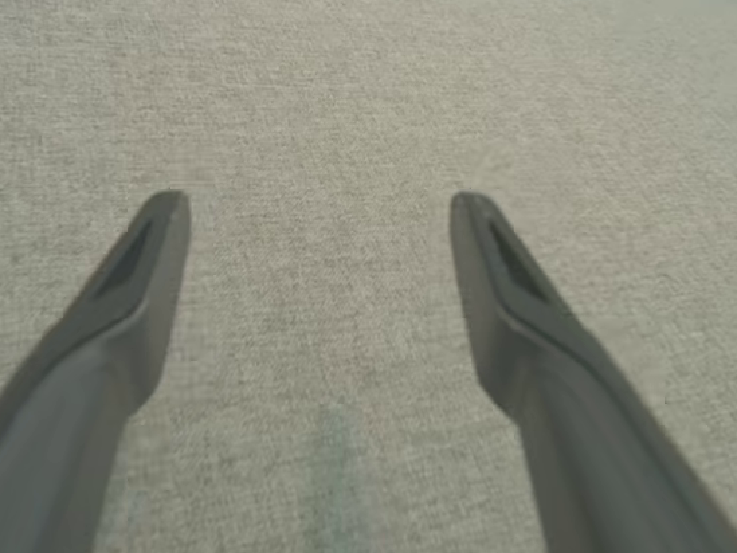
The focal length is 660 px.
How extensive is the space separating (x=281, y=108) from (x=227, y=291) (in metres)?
0.07

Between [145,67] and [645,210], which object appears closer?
[145,67]

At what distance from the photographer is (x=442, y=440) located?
0.15 m

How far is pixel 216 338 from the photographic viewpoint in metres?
0.15

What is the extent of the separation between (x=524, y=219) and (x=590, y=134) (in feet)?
0.22

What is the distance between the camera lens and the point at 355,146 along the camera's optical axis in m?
0.20

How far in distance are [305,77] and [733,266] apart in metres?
0.16

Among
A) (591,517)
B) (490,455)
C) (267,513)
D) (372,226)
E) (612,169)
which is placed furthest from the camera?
(612,169)

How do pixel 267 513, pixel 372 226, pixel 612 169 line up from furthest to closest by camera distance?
pixel 612 169
pixel 372 226
pixel 267 513

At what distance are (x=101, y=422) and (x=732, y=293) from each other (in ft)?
0.69

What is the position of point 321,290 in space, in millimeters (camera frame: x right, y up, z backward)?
(-11, -3, -164)

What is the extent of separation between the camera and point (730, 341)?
208 mm

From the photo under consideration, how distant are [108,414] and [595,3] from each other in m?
0.37

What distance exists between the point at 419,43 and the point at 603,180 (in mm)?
87

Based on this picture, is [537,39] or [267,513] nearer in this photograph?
[267,513]

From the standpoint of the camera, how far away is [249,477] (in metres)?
0.13

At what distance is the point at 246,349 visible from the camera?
0.15m

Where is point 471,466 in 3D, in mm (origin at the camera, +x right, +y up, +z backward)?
(22, -41, -153)

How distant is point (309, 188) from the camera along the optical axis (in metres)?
0.18

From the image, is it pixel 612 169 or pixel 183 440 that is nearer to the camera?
pixel 183 440

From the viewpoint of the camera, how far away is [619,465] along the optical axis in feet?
0.23

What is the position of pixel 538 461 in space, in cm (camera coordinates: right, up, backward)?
(1.9, -2.1, -8.0)

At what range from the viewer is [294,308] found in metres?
0.16
